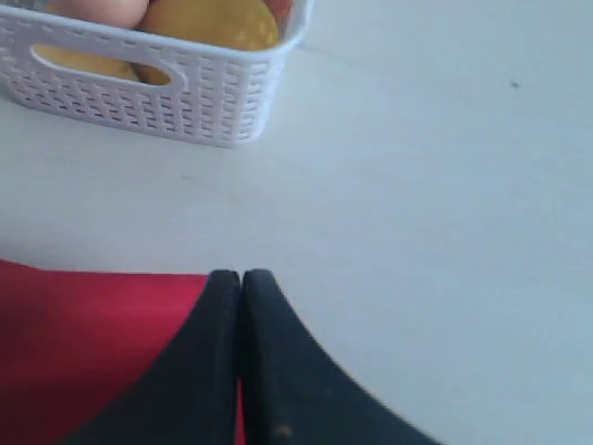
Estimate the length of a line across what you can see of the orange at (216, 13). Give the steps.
True size ≈ 5.4 cm
Edges: (155, 2), (276, 25)
Size in pixels = √((276 - 155)² + (25 - 2)²) = 123 px
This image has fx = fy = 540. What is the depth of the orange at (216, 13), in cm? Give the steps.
Distance = focal length × true size / size in pixels = 540 × 5.4 / 123 = 23.7 cm
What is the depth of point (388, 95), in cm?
27.7
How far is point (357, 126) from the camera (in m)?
0.270
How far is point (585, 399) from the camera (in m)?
0.218
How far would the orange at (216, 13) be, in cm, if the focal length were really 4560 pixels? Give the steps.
Distance = focal length × true size / size in pixels = 4560 × 5.4 / 123 = 200.2 cm
